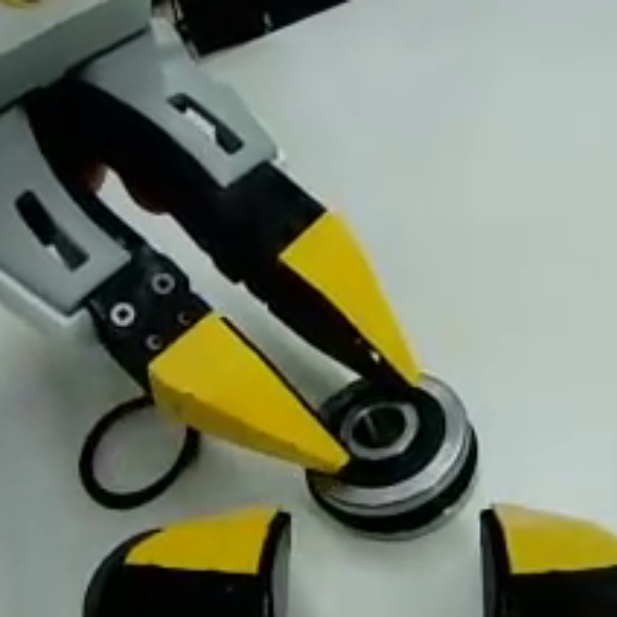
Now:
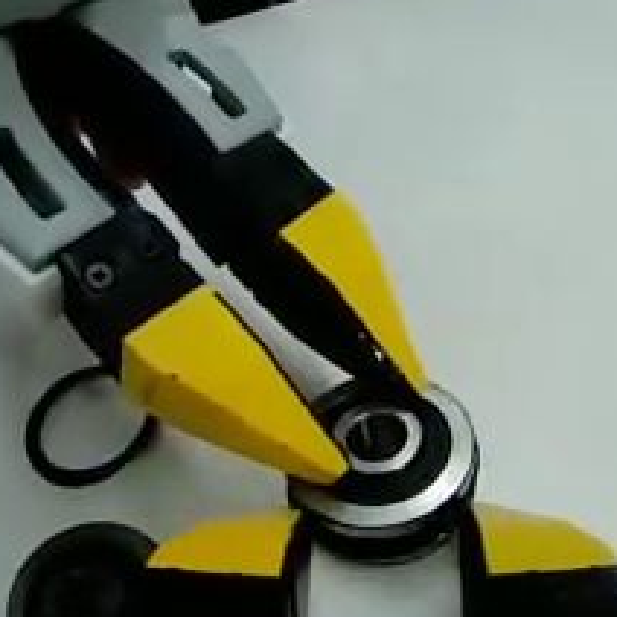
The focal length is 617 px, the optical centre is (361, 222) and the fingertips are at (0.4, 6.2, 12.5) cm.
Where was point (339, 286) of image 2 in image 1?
[334, 300]
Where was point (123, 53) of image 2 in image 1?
[127, 104]
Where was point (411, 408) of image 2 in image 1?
[409, 399]
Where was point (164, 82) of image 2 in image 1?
[167, 127]
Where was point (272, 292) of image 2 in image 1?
[284, 307]
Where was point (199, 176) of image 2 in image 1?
[206, 211]
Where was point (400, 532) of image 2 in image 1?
[405, 508]
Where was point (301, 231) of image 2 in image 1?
[298, 252]
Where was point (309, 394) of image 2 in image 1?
[317, 397]
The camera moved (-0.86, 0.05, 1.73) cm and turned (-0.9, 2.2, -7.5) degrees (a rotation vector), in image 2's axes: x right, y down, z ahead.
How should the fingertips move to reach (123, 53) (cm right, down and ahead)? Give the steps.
Same point in image 1: (127, 104)
Lens distortion: too large to triangulate
Depth ≈ 13.7 cm
Right of the camera ≈ -5.7 cm
Down from the camera ≈ -4.1 cm
Offset = (right, down, depth) - fingertips = (-5.7, -4.1, 13.7) - (0.4, 6.2, 12.5) = (-6.1, -10.3, 1.2) cm
If I closed now, would that point be between the fingertips? no
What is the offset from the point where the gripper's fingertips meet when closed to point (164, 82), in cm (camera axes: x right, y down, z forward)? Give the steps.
Same point in image 1: (167, 127)
Lens distortion: too large to triangulate
Depth ≈ 14.0 cm
Right of the camera ≈ -4.7 cm
Down from the camera ≈ -3.3 cm
Offset = (right, down, depth) - fingertips = (-4.7, -3.3, 14.0) - (0.4, 6.2, 12.5) = (-5.1, -9.5, 1.5) cm
If I closed now, would that point be between the fingertips? no
